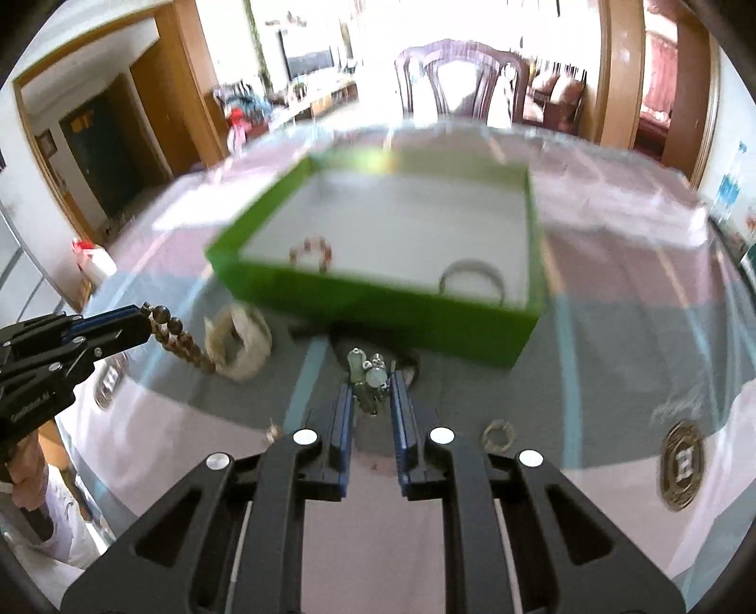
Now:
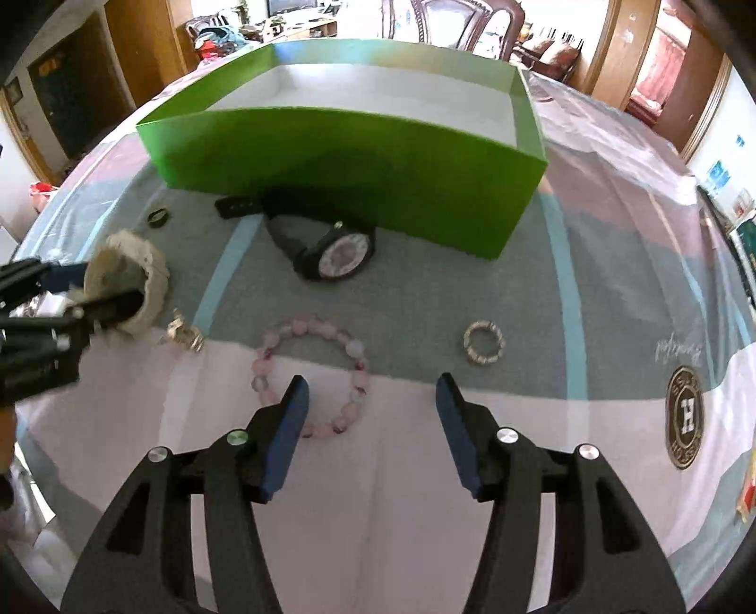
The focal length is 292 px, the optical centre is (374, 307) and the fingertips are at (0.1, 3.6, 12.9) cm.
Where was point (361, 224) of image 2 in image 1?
[408, 357]
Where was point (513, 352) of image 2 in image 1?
[522, 440]
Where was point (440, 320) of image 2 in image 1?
[467, 423]
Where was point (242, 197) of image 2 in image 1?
[310, 329]
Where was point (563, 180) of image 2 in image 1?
[573, 269]
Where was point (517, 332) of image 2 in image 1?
[525, 425]
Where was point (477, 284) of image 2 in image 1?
[496, 391]
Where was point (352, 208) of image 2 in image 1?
[400, 338]
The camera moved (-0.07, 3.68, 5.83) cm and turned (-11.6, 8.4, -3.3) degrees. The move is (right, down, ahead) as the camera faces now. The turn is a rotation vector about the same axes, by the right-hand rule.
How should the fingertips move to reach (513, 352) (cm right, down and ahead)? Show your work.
Same point in image 1: (522, 440)
Lens distortion: too large to triangulate
Depth: about 13.4 cm
Right of the camera: about 7.1 cm
Down from the camera: about 2.2 cm
Offset = (right, down, depth) - fingertips = (7.1, 2.2, 13.4) - (0.1, 3.6, 12.9) = (7.0, -1.4, 0.5) cm
Between the fingers? no
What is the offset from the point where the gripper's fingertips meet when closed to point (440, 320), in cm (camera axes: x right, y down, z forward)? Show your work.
Same point in image 1: (467, 423)
Lens distortion: too large to triangulate
Depth: about 14.2 cm
Right of the camera = (x - centre x) * depth / focal length = (440 - 374) * 14.2 / 292 = 3.2 cm
Down from the camera = (y - centre y) * depth / focal length = (320 - 307) * 14.2 / 292 = 0.6 cm
Offset = (right, down, depth) - fingertips = (3.2, 0.6, 14.2) - (0.1, 3.6, 12.9) = (3.1, -3.0, 1.3) cm
Between the fingers? no
